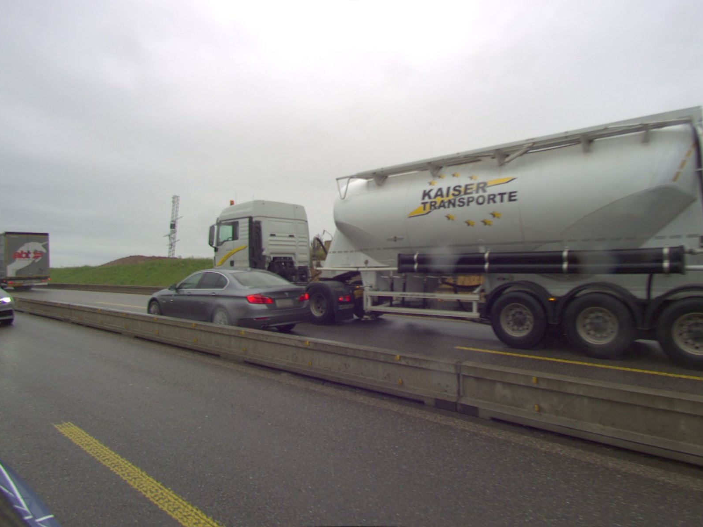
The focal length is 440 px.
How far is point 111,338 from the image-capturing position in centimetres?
946

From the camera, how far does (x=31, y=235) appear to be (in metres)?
29.9

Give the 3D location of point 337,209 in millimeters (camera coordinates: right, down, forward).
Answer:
(-447, -1667, 13971)

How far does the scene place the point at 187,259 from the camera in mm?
42205

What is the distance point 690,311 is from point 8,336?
43.2ft

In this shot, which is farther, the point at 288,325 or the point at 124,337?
the point at 124,337

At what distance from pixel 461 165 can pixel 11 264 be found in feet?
105

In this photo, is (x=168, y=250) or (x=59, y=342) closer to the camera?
(x=59, y=342)

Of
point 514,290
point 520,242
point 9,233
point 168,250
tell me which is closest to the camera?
point 520,242

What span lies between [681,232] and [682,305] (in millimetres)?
1053

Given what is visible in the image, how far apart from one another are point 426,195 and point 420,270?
5.16ft

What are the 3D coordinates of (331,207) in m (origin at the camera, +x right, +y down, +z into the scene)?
(-0.61, -1.73, 13.83)

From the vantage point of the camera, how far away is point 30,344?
8.83m

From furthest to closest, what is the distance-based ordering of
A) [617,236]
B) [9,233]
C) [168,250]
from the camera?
[168,250]
[9,233]
[617,236]

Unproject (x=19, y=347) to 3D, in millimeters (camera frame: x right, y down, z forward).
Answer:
(-6365, 1567, 8509)

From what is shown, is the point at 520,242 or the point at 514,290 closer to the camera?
the point at 520,242

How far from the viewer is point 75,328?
11.1 m

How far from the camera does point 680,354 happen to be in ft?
20.7

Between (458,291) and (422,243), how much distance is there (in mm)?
1235

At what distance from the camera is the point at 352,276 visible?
12.1m

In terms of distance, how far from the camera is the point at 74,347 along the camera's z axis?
8620 mm

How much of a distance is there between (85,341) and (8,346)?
131cm

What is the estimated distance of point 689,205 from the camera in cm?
630
